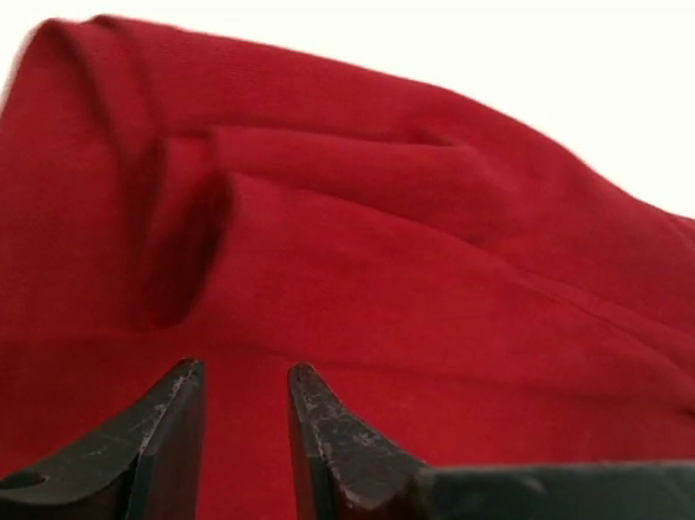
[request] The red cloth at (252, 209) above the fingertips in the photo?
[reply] yes
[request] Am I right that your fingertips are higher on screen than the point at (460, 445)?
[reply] yes
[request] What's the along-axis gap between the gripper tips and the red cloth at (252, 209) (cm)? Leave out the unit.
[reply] 4.4
